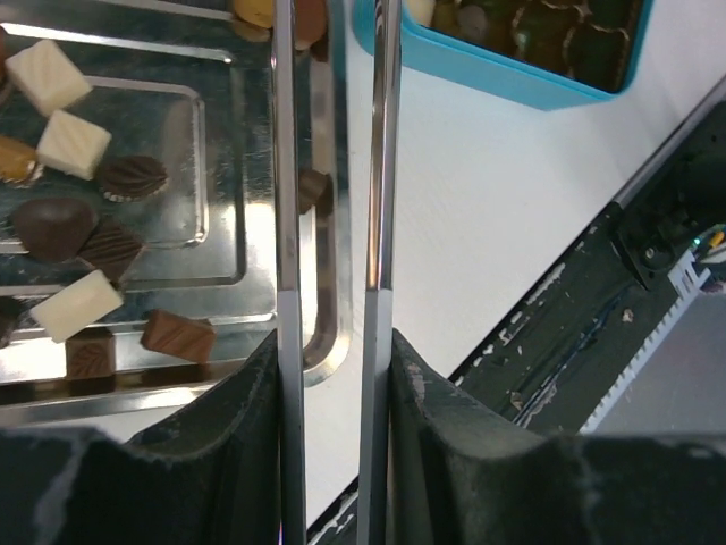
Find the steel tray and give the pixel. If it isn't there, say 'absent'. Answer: (171,136)
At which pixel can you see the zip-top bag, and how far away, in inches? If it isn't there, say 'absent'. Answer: absent
